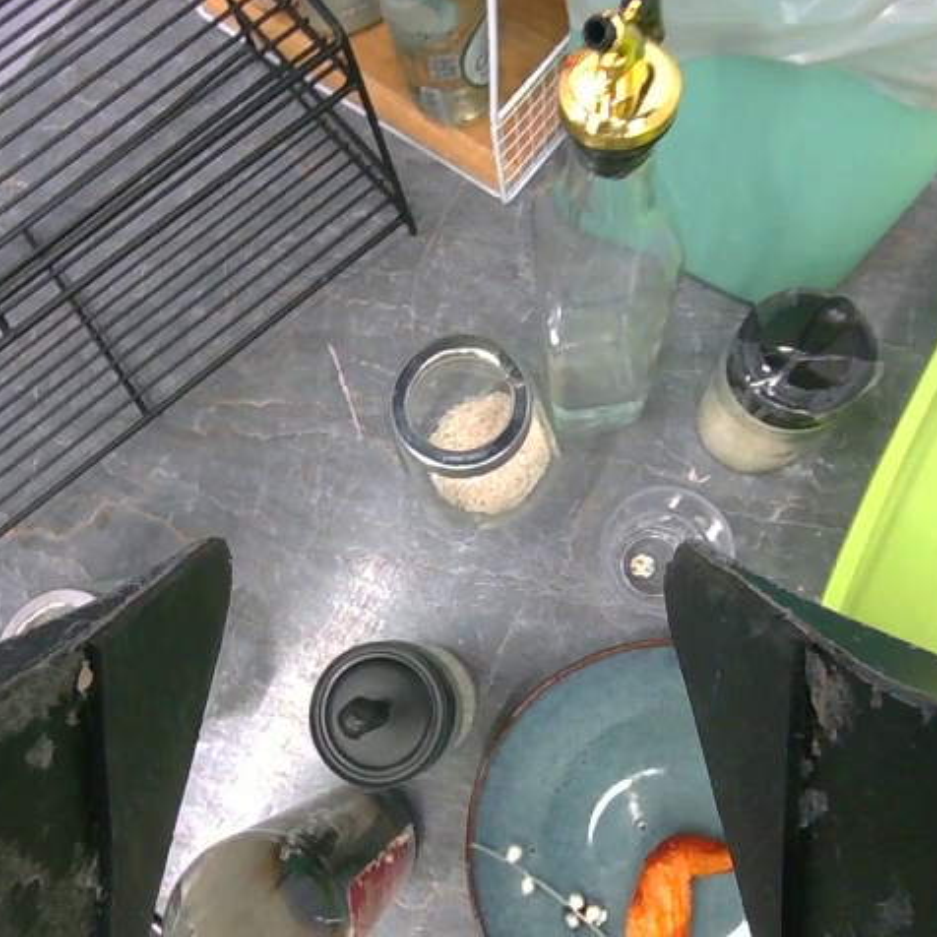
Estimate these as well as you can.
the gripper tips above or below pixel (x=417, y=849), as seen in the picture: above
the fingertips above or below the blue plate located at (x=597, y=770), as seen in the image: above
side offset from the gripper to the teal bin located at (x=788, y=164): 149 millimeters right
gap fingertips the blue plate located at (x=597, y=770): 305 millimeters
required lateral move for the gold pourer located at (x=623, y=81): right
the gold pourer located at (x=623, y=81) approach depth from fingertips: 134 millimeters
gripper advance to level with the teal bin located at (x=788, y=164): 228 millimeters
